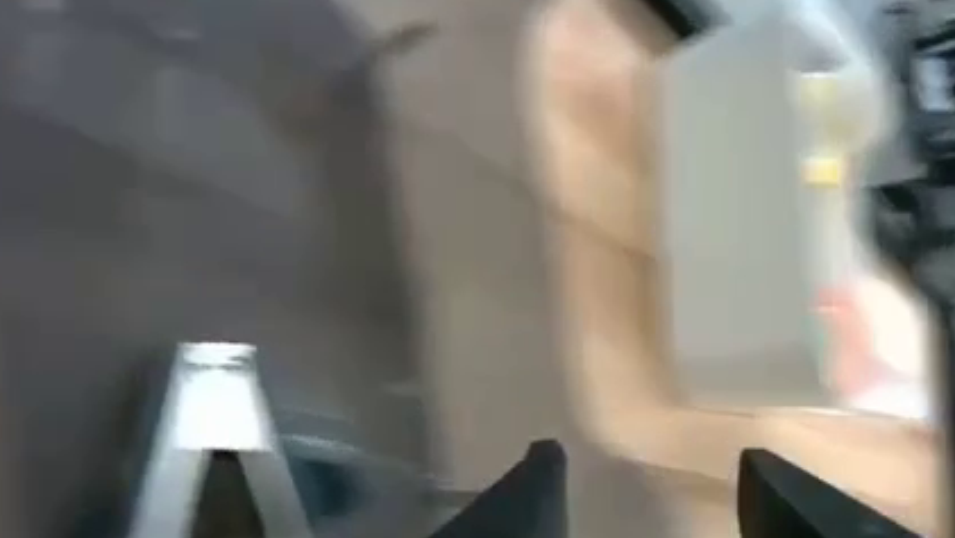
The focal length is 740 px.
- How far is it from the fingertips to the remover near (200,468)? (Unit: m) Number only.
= 0.109
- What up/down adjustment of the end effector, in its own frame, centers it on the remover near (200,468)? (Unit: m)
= down 0.025
